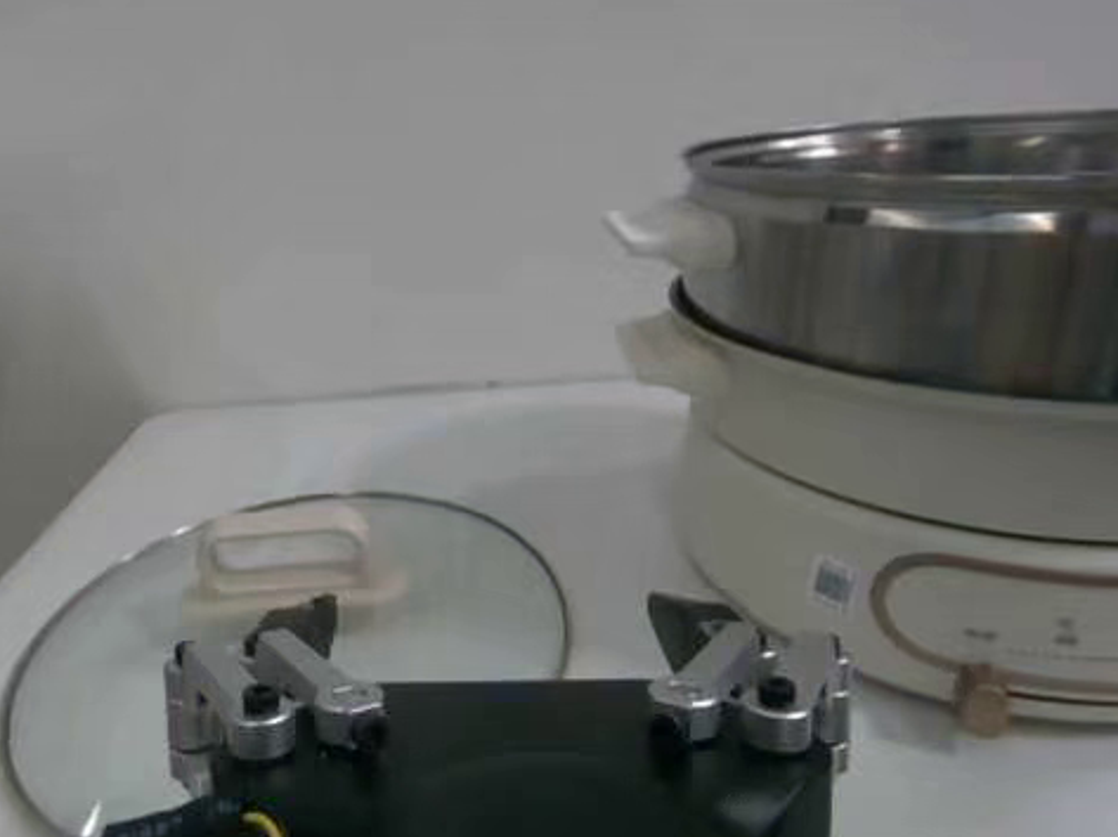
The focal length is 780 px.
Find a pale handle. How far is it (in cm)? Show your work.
Location: (674, 232)
Endpoints: (615, 235), (733, 235)
Span in the image = 733 − 615 = 118 px
Physical span ≈ 5.0 cm
Depth = focal length × physical span ÷ span in the image = 780 × 5.0 ÷ 118 = 33.1 cm
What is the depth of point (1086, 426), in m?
0.26
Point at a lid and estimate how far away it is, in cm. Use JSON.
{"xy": [464, 623], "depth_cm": 40.7}
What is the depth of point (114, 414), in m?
0.72
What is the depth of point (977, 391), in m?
0.27
